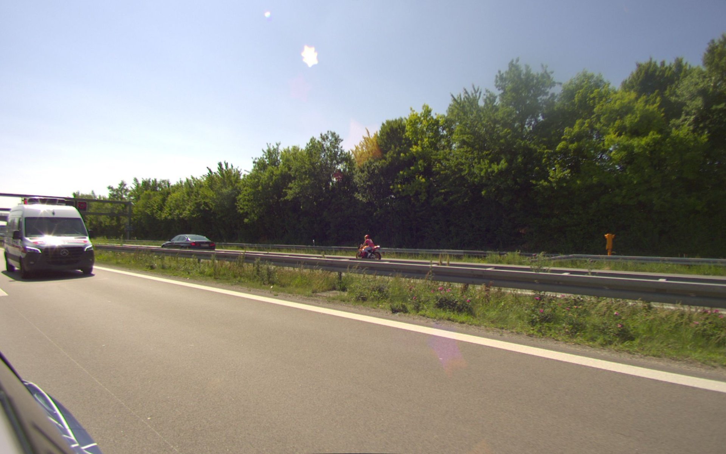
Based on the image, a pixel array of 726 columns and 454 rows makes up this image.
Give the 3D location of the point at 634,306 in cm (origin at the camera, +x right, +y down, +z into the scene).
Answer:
(396, 112, 540)

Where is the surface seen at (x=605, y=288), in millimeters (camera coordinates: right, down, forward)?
(3747, 927, 5701)

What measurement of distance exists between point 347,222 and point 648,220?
978 inches

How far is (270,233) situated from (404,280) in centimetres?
4209

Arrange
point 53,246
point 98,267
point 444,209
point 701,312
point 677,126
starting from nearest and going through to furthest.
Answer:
point 701,312 → point 53,246 → point 98,267 → point 677,126 → point 444,209

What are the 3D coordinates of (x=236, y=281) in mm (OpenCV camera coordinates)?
(-3583, 1617, 11202)

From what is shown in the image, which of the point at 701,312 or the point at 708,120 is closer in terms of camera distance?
the point at 701,312

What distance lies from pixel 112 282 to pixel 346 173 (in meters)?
31.9

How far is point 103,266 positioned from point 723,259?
32427 millimetres

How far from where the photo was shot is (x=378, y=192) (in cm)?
3834

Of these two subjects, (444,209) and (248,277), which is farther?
(444,209)

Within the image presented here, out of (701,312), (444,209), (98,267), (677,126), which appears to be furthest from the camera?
(444,209)

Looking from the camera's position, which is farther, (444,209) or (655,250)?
(444,209)

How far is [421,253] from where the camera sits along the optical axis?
97.7 feet

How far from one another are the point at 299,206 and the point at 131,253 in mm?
25857

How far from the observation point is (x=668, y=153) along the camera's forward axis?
21.5m

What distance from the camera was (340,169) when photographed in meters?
42.9

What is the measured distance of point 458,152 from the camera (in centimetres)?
3017

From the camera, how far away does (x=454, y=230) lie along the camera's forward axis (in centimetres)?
3082

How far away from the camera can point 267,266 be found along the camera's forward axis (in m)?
10.5

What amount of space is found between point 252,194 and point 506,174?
32.0m

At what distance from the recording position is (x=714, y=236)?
21.7 m

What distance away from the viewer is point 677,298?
16.9 feet
